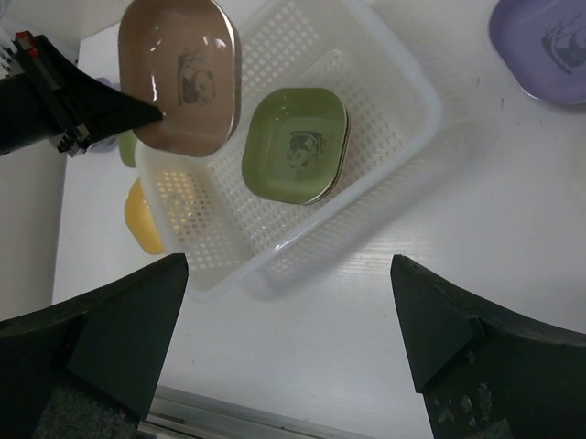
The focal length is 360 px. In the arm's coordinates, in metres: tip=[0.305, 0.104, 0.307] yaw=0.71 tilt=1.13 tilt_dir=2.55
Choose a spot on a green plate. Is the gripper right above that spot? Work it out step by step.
Green plate: at (299, 125)
Going straight down, the gripper lands at: (426, 275)
Gap right in the image ≈ -0.140 m
Gap up in the image ≈ 0.193 m
Image right, in the arm's axes = (cos(yaw), sin(yaw)) = (cos(0.71), sin(0.71)) = (0.758, 0.652)
Image up, in the arm's axes = (-sin(yaw), cos(yaw)) = (-0.652, 0.758)
Move = gap right × image right + gap up × image up = -0.140 × (0.758, 0.652) + 0.193 × (-0.652, 0.758) = (-0.232, 0.055) m
New position = tip + move = (0.305, 0.104) + (-0.232, 0.055) = (0.073, 0.159) m
Length of the move = √((-0.232)² + 0.055²) = 0.238 m
Lined up (within 0.02 m)? 0.238 ≥ 0.02, so no
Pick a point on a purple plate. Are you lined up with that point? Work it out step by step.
Purple plate: at (537, 36)
Going straight down, the gripper lands at: (426, 275)
Gap right in the image ≈ 0.129 m
Gap up in the image ≈ 0.247 m
Image right, in the arm's axes = (cos(yaw), sin(yaw)) = (cos(0.71), sin(0.71)) = (0.758, 0.652)
Image up, in the arm's axes = (-sin(yaw), cos(yaw)) = (-0.652, 0.758)
Move = gap right × image right + gap up × image up = 0.129 × (0.758, 0.652) + 0.247 × (-0.652, 0.758) = (-0.063, 0.271) m
New position = tip + move = (0.305, 0.104) + (-0.063, 0.271) = (0.242, 0.375) m
Length of the move = √((-0.063)² + 0.271²) = 0.278 m
Lined up (within 0.02 m)? 0.278 ≥ 0.02, so no
